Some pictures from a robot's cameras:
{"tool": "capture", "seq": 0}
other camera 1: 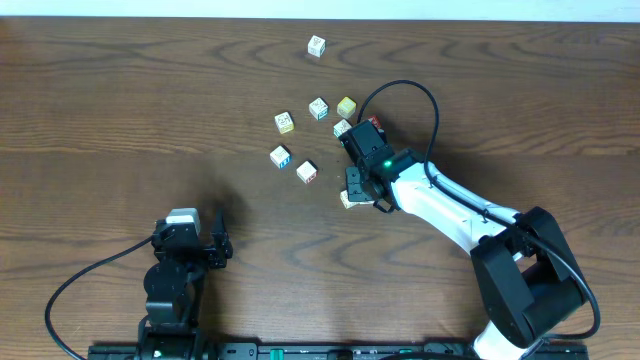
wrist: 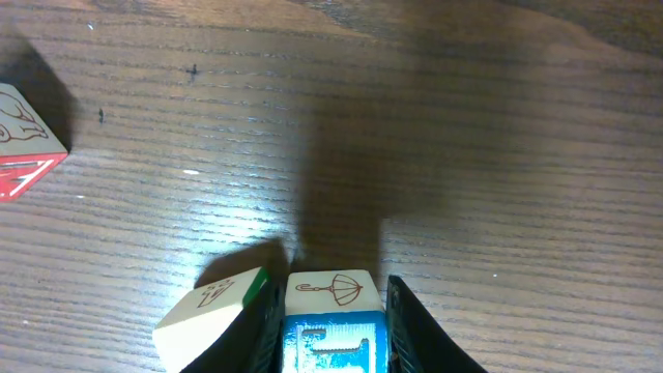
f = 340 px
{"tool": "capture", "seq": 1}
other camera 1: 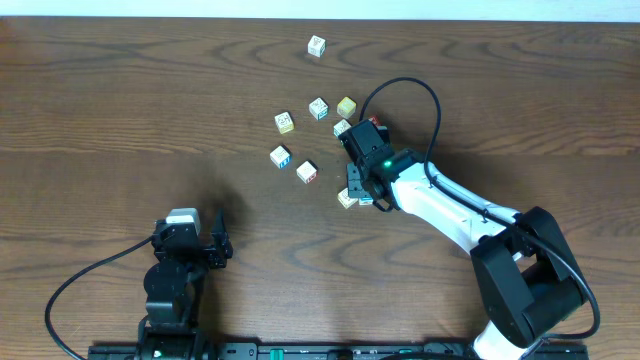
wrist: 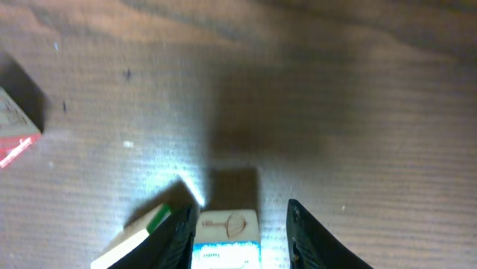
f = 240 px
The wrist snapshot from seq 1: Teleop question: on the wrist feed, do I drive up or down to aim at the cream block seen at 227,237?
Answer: down
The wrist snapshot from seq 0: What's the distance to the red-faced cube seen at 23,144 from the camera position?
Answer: approx. 0.106 metres
